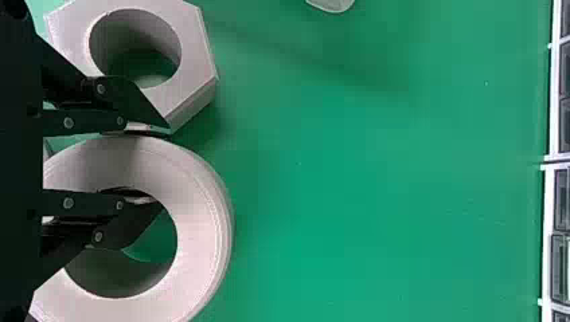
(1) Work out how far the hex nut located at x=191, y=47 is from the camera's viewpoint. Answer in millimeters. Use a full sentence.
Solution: Measured from the camera, the hex nut located at x=191, y=47 is 181 mm away.
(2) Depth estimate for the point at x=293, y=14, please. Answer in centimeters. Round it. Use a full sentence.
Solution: Seen from the camera, the point at x=293, y=14 lies at a depth of 27 cm.
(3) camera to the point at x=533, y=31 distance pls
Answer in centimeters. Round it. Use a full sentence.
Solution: Along the camera's viewing axis, the point at x=533, y=31 is 39 cm out.
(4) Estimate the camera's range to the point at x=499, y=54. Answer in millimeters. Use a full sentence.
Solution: The point at x=499, y=54 lies at roughly 360 mm from the camera.
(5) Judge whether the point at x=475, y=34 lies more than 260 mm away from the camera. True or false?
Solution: True.
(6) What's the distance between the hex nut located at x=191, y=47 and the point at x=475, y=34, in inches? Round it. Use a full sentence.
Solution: The distance of the hex nut located at x=191, y=47 from the point at x=475, y=34 is about 14 in.
